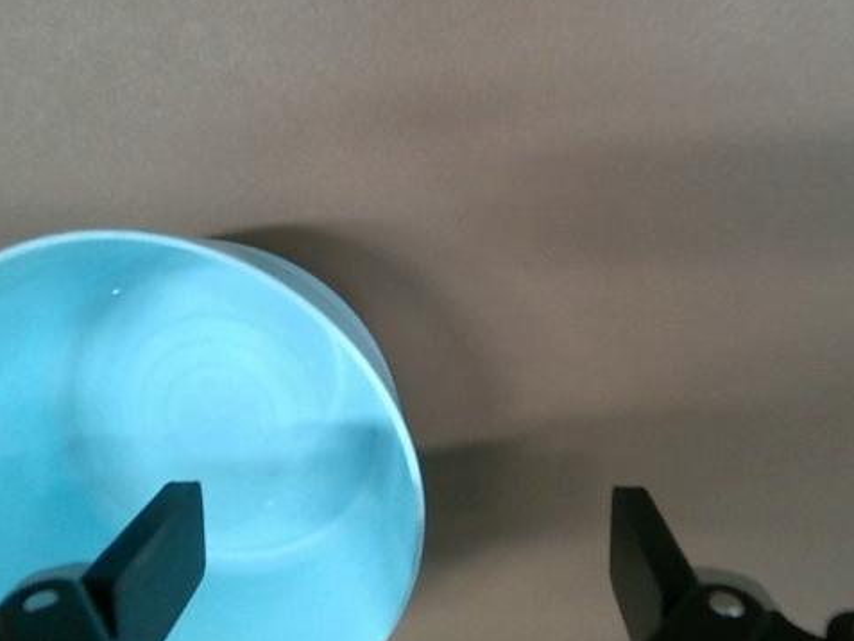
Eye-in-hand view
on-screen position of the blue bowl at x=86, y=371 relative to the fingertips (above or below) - above
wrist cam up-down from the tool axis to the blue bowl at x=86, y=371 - 1.0 inches up
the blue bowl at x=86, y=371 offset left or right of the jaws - 3.5 inches to the left
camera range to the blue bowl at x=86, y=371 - 7.3 inches
